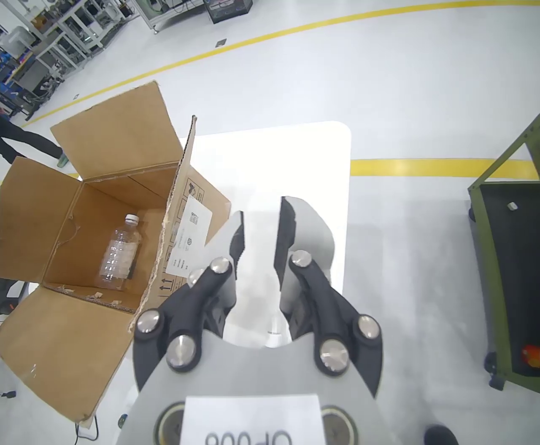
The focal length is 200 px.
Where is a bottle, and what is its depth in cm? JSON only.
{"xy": [119, 253], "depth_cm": 46.8}
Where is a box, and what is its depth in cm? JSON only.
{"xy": [71, 237], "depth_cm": 41.5}
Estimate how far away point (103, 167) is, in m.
0.397
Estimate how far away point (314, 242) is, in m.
0.093
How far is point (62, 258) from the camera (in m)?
0.397
